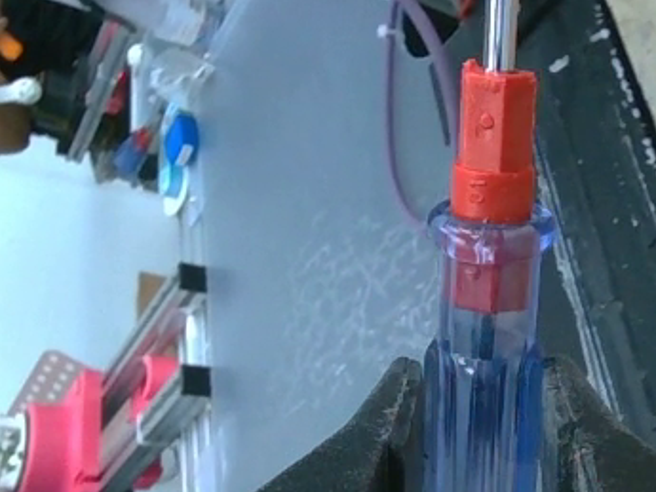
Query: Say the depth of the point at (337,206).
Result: 613 mm
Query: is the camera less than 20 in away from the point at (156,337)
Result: no
